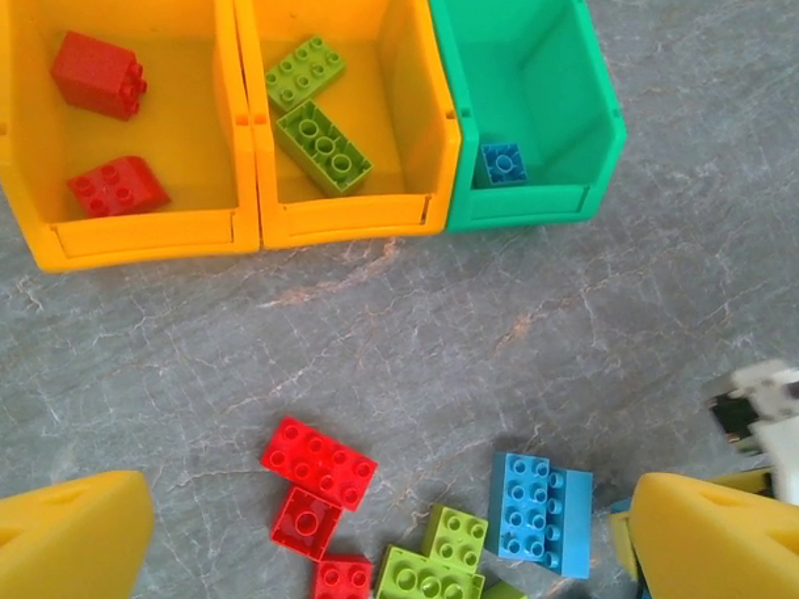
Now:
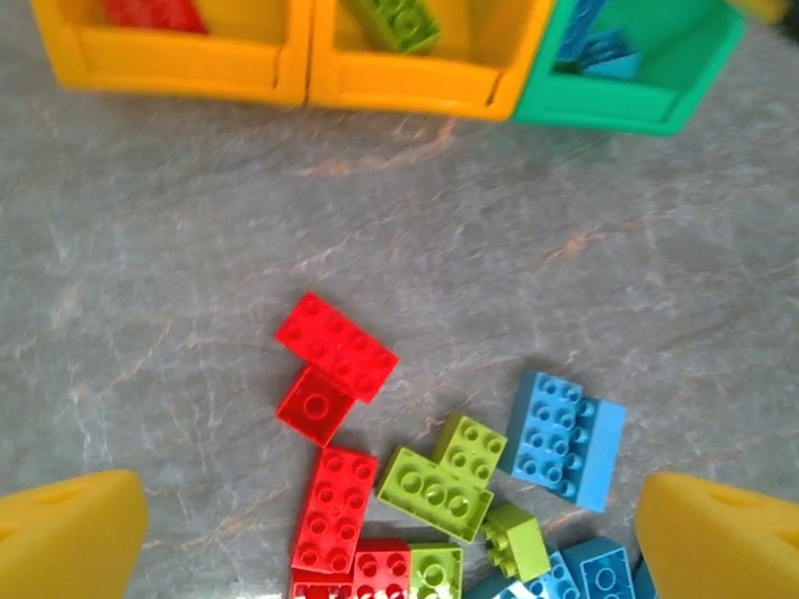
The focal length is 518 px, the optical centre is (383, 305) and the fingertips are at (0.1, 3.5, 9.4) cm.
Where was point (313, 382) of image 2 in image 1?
[301, 501]
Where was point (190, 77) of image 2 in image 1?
[156, 245]
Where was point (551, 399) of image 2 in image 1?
[522, 476]
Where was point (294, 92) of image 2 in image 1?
[250, 241]
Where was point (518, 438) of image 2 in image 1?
[499, 519]
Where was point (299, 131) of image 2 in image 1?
[259, 269]
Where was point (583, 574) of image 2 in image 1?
out of view
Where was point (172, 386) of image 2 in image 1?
[170, 524]
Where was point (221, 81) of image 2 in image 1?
[183, 244]
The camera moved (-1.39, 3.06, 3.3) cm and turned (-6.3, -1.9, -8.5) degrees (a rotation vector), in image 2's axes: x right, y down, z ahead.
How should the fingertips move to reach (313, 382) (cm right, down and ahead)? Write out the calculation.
Match in image 1: (301, 501)
Lens distortion: small
With the camera's turn undone = (301, 501) rotated by (6.3, 1.9, 8.5) degrees = (298, 425)
Shift in y = 425 − 382 = 43 px
Pixels from centre = 425 − 305 = 120 px
Depth = (focal length × move down − pixels from centre × move ahead) / shift = (518 × 3.06 − 120 × 3.3) / 43 = (1585.08 − 396) / 43 = 1189.08 / 43 = 27.7 cm
Right of the camera = (x − centre x) × depth / focal length = (313 − 383) × 27.7 / 518 = -3.7 cm
Down from the camera = (y − centre y) × depth / focal length = (382 − 305) × 27.7 / 518 = 4.1 cm
Offset = (right, down, depth) − fingertips = (-3.7, 4.1, 27.7) − (0.1, 3.5, 9.4) = (-3.8, 0.6, 18.3) cm
Between the fingers? no
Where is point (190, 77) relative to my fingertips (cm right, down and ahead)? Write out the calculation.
Match in image 1: (156, 245)
Lens distortion: small
With the camera's turn undone = (156, 245) rotated by (6.3, 1.9, 8.5) degrees = (187, 155)
Shift in y = 155 − 77 = 78 px
Pixels from centre = 155 − 305 = -150 px
Depth = (focal length × move down − pixels from centre × move ahead) / shift = (518 × 3.06 − (-150) × 3.3) / 78 = (1585.08 − (-495)) / 78 = 2080.08 / 78 = 26.7 cm
Right of the camera ≈ -10.0 cm
Down from the camera ≈ -11.9 cm
Offset = (right, down, depth) − fingertips = (-10.0, -11.9, 26.7) − (0.1, 3.5, 9.4) = (-10.1, -15.4, 17.3) cm
Between the fingers? no
